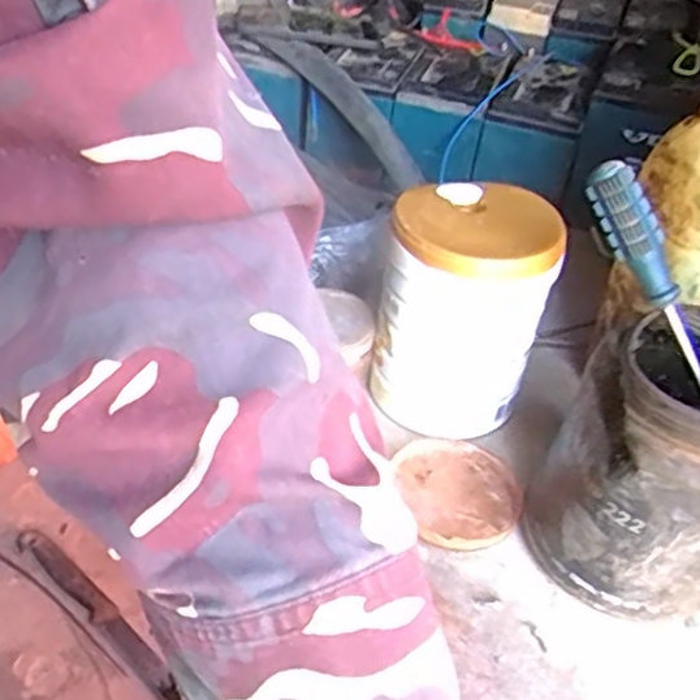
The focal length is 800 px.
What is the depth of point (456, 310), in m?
0.589
